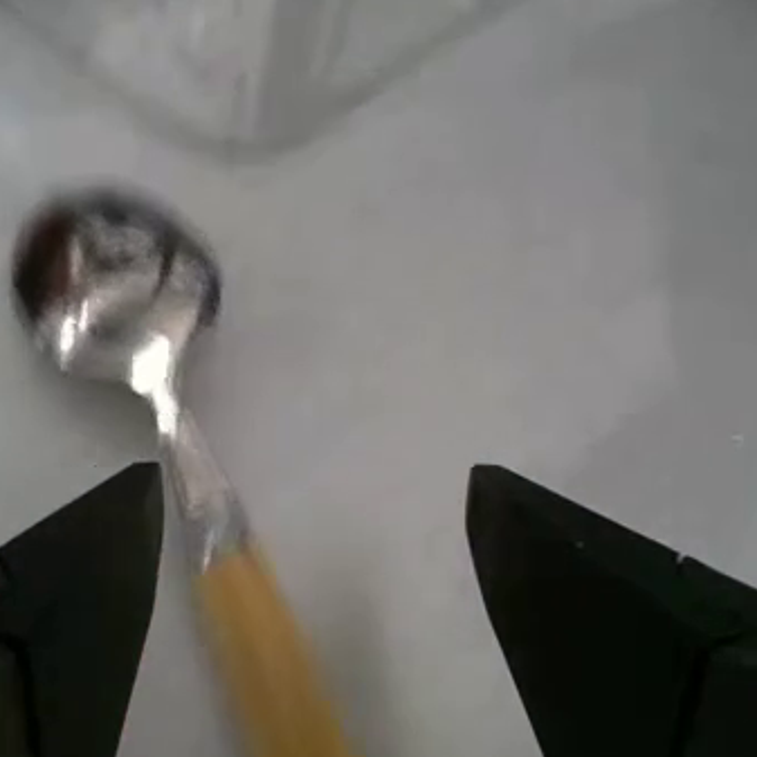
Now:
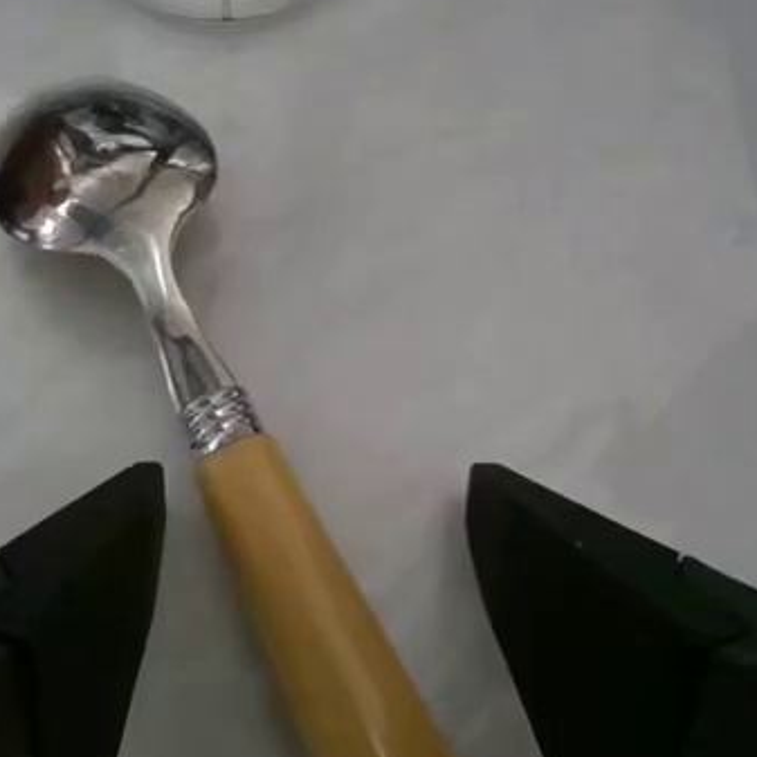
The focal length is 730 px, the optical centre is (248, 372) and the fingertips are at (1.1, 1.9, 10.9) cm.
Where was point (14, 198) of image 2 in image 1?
[36, 297]
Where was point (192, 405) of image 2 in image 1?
[192, 507]
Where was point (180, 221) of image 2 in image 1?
[188, 342]
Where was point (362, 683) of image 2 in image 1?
out of view
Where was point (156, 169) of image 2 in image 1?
[161, 285]
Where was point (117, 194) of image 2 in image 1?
[128, 307]
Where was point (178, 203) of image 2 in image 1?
[184, 322]
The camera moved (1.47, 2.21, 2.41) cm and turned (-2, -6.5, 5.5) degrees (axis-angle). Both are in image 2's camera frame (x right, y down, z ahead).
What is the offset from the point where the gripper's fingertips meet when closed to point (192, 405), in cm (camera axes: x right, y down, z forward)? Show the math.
Same point in image 1: (192, 507)
Lens distortion: small
Without the rotation = (192, 507) rotated by (2, 6.5, -5.5) degrees = (287, 481)
Shift in x = 287 − 192 = 95 px
Pixels from centre = 287 − 248 = 39 px
Depth = (focal length × move right − pixels from centre × move ahead) / shift = (730 × 1.47 − 39 × 2.41) / 95 = (1073.1 − 93.99) / 95 = 979.11 / 95 = 10.3 cm
Right of the camera = (x − centre x) × depth / focal length = (192 − 248) × 10.3 / 730 = -0.8 cm
Down from the camera = (y − centre y) × depth / focal length = (405 − 372) × 10.3 / 730 = 0.5 cm
From the fingertips = (right, down, depth) − fingertips = (-0.8, 0.5, 10.3) − (1.1, 1.9, 10.9) = (-1.9, -1.4, -0.6) cm
Between the fingers? maybe
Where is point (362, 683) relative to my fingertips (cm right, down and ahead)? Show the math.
Same point in image 1: out of view, so can't triangulate
Depth by eye ≈ 9.3 cm
Right of the camera = (x − centre x) × depth / focal length = (362 − 248) × 9.3 / 730 = 1.5 cm
Down from the camera = (y − centre y) × depth / focal length = (683 − 372) × 9.3 / 730 = 4.0 cm
From the fingertips = (right, down, depth) − fingertips = (1.5, 4.0, 9.3) − (1.1, 1.9, 10.9) = (0.4, 2.1, -1.6) cm
Between the fingers? maybe
